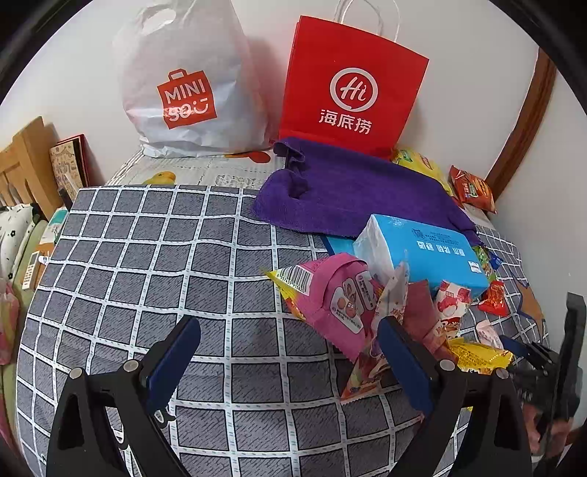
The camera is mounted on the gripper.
Q: Does the spot at (185,166) or the spot at (403,301) sit farther from the camera? Use a full sentence.
A: Between the spot at (185,166) and the spot at (403,301), the greater distance from the camera belongs to the spot at (185,166).
Q: Which lies at a shorter distance from the camera: the spot at (375,108) or the spot at (319,372)? Use a full sentence.
A: In this photo, of the spot at (375,108) and the spot at (319,372), the one closer to the camera is the spot at (319,372).
Q: Which one is closer up, the spot at (163,404) or the spot at (254,120)? Use a full sentence.
A: Measured from the camera, the closer of the spot at (163,404) and the spot at (254,120) is the spot at (163,404).
